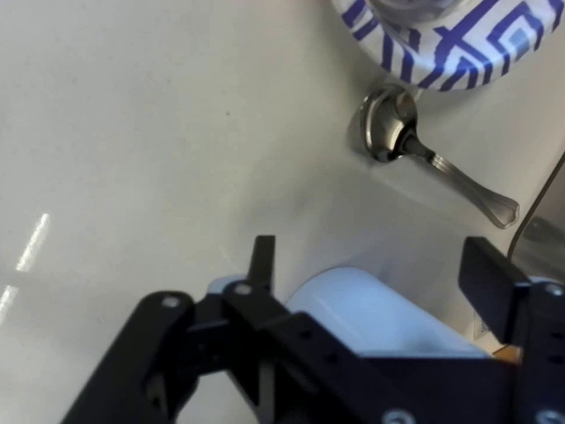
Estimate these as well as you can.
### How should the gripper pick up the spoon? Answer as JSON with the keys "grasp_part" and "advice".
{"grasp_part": "handle", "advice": "Close the fingers across the narrow handle and lift it straight up, keeping clear of the patterned plate nearby."}

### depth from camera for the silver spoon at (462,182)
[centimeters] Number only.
25.8

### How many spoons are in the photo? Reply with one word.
One

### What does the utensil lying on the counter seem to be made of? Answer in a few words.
Shiny metal, probably stainless steel

